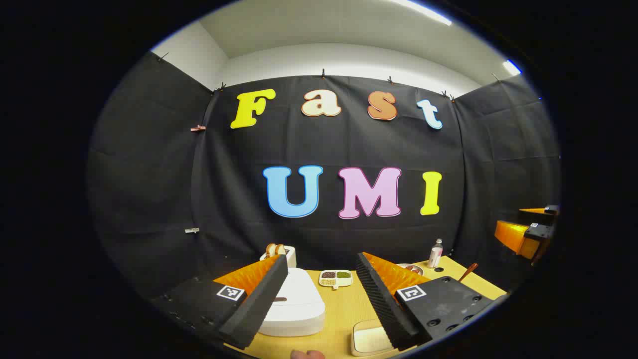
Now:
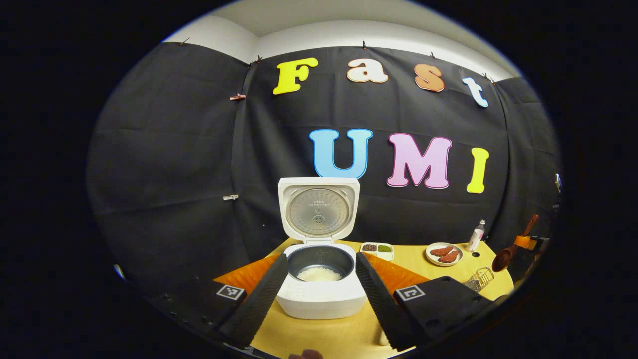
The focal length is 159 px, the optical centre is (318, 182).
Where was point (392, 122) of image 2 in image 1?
[342, 157]
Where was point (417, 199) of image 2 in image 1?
[370, 227]
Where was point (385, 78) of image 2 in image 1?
[337, 110]
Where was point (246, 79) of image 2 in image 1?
[208, 109]
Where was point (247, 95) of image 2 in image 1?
[207, 127]
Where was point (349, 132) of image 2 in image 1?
[300, 169]
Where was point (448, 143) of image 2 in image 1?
[398, 172]
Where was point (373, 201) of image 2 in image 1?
[327, 233]
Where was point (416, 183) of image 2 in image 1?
[368, 214]
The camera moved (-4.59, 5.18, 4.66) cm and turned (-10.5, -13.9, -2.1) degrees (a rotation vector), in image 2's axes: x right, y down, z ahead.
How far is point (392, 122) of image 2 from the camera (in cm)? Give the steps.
Same point in image 1: (342, 157)
Lens distortion: too large to triangulate
Depth by eye ≈ 69.0 cm
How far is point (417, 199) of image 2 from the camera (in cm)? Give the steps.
Same point in image 1: (370, 227)
Lens distortion: too large to triangulate
Depth by eye ≈ 70.4 cm
